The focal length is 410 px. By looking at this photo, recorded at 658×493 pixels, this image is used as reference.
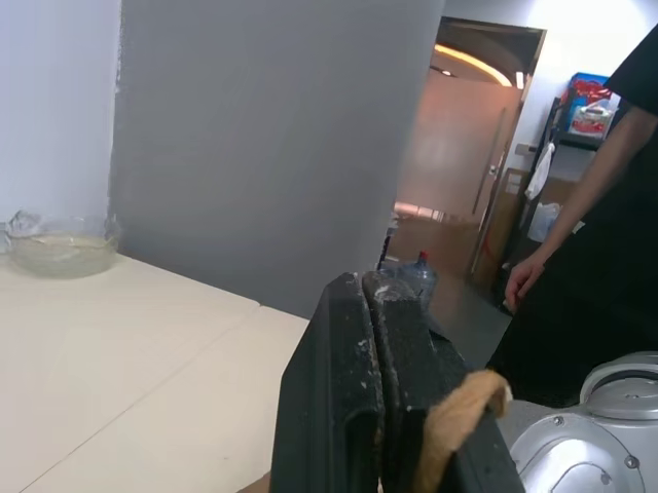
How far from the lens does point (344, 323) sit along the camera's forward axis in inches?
2.75

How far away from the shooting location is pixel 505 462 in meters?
0.057

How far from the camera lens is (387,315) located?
0.071 meters

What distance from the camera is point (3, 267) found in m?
0.610

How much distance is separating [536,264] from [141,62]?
0.891 metres

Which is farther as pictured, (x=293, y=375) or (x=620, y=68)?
(x=620, y=68)

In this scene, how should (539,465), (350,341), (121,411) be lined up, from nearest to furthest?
(350,341) < (539,465) < (121,411)

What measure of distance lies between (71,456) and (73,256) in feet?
1.248

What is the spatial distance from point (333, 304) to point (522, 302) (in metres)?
0.874

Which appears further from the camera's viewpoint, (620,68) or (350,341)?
(620,68)

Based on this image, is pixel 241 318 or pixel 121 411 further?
pixel 241 318

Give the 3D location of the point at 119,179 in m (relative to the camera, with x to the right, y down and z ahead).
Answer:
(-0.433, -0.141, 0.830)

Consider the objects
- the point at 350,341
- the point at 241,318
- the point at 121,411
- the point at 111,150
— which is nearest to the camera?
the point at 350,341

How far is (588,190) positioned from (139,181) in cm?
91.8

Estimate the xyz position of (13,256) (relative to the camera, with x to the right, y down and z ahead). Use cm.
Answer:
(-48.4, 1.4, 61.3)

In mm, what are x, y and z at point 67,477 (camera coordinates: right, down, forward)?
(-205, 179, 311)

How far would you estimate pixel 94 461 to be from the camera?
330 millimetres

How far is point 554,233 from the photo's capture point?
0.849m

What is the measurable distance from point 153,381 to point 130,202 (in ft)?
1.694

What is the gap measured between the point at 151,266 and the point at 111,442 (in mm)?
430

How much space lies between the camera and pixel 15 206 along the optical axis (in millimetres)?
656

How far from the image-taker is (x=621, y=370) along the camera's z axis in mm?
238

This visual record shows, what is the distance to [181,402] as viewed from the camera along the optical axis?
0.416 meters
